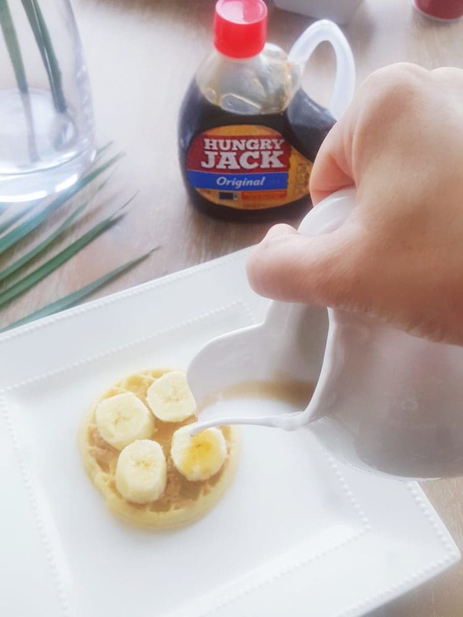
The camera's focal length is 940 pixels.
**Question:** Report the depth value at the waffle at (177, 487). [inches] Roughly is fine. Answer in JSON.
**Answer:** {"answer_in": 24}

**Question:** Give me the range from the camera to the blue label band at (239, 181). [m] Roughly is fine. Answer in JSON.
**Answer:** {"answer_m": 0.69}

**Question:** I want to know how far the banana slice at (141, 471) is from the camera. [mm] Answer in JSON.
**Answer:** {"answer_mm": 601}

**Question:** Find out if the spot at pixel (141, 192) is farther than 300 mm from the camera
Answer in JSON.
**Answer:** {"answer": true}

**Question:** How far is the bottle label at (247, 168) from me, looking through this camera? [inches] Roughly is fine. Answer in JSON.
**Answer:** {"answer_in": 27}

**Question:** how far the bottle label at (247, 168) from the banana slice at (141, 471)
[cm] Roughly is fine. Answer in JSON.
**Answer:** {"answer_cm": 23}

